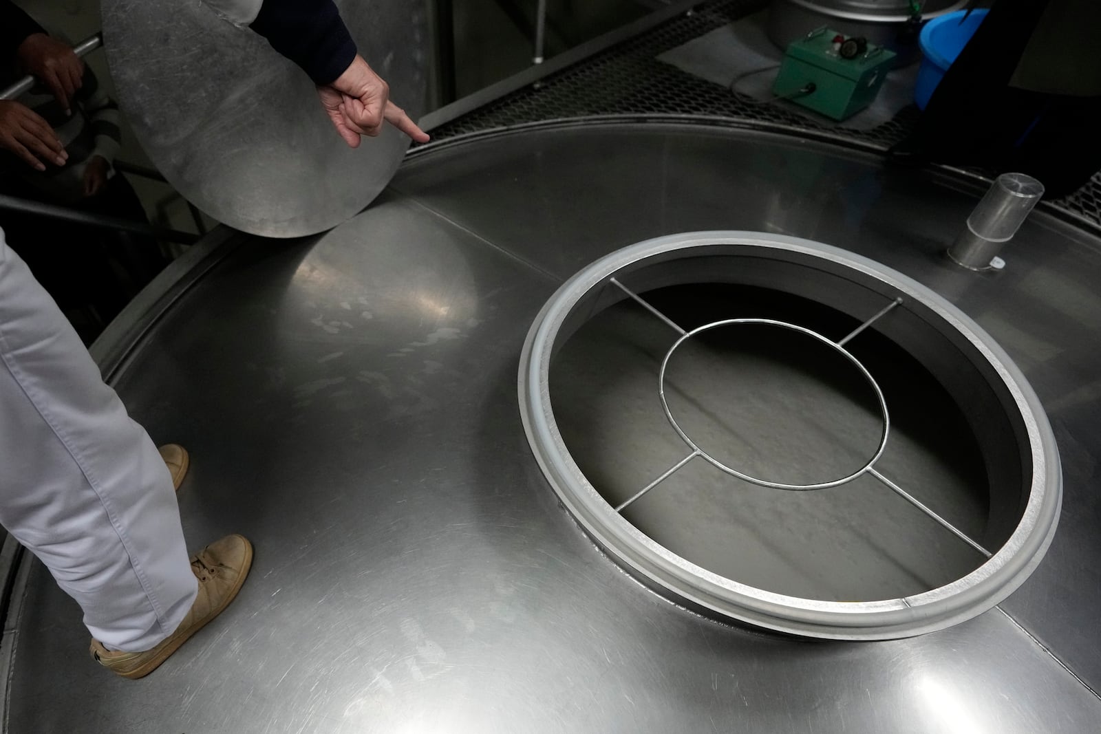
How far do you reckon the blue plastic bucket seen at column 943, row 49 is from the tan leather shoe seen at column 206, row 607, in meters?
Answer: around 1.808 m
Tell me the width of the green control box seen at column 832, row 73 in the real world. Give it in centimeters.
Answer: around 20.4 cm
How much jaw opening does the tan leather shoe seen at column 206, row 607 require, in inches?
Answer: around 3.4 in
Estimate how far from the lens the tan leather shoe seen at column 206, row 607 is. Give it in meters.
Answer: around 0.995 m
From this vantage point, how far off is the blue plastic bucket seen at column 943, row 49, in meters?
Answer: around 1.728 m
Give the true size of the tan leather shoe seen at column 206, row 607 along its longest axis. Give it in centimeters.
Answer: around 23.7 cm
